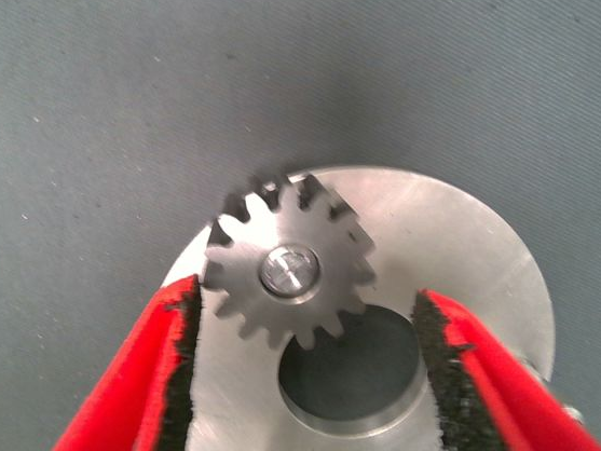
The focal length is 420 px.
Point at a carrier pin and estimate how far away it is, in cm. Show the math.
Pixel: (290, 269)
Edges: (260, 267), (318, 277)
Size in the image = sqrt((318 - 260)^2 + (277 - 267)^2) = 59 px
Physical size: about 1.3 cm
Depth = focal length * physical size / size in the image = 420 * 1.3 / 59 = 9.3 cm
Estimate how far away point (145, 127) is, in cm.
12.1
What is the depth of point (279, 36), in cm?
11.7
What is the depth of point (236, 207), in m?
0.127
